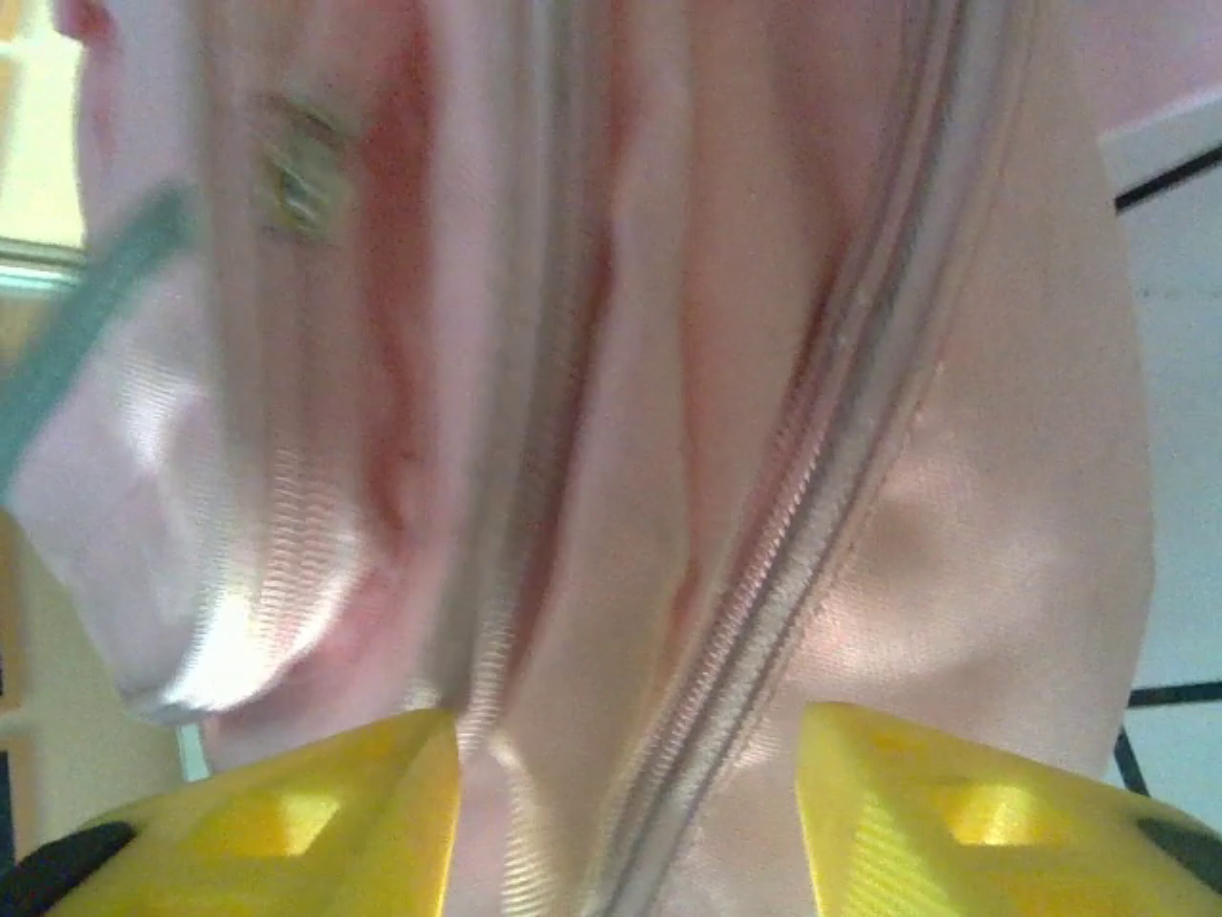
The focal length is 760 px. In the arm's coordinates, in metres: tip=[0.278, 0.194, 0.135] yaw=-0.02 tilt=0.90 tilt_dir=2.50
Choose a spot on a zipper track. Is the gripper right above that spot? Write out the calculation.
Zipper track: at (881, 335)
Where the gripper would land: (731, 707)
Offset right in the picture ≈ 0.017 m
Offset up in the picture ≈ 0.052 m
Picture right, in the arm's axes = (cos(yaw), sin(yaw)) = (cos(-0.02), sin(-0.02)) = (1.000, -0.020)
Picture up, in the arm's axes = (-sin(yaw), cos(yaw)) = (0.020, 1.000)
Move = offset right × picture right + offset up × picture up = 0.017 × (1.000, -0.020) + 0.052 × (0.020, 1.000) = (0.018, 0.052) m
New position = tip + move = (0.278, 0.194) + (0.018, 0.052) = (0.296, 0.246) m
Length of the move = √(0.018² + 0.052²) = 0.055 m
Lined up (within 0.02 m)? 0.055 ≥ 0.02, so no
